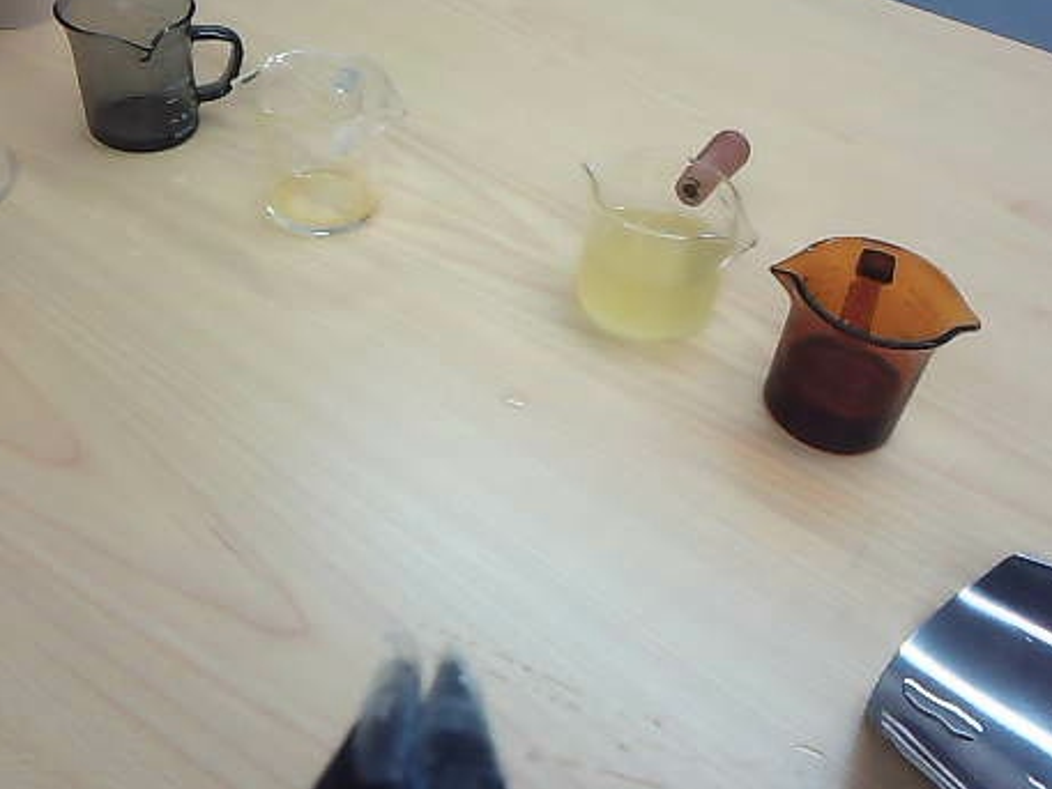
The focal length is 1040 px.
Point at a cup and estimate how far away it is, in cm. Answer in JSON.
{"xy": [132, 33], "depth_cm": 49.0}
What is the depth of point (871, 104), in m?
0.594
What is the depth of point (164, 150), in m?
0.492
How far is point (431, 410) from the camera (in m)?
0.386
